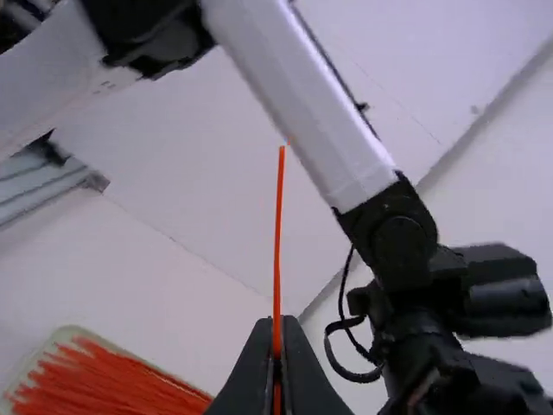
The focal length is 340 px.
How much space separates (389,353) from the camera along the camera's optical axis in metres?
0.238

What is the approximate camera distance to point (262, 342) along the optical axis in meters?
0.076

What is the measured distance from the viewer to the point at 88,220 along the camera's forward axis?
684 millimetres

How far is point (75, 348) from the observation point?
1.441 feet

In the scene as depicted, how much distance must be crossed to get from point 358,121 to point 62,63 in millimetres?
220

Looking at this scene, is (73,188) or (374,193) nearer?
(374,193)

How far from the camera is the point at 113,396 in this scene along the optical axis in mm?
416

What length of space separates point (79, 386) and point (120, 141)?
536mm

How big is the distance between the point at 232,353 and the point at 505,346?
47.1cm

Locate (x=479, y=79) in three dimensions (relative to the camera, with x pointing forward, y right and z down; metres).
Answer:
(0.801, 0.483, -0.314)

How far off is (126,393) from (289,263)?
1.767 ft

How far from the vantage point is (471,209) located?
29.21 inches

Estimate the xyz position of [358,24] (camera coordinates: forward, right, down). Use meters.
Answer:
(0.738, 0.177, -0.410)

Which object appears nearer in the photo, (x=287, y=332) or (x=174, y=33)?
(x=287, y=332)

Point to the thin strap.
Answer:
(277, 251)

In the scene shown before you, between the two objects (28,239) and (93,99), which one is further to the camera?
(28,239)

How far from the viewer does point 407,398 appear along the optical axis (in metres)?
0.200

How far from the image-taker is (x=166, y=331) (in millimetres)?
580
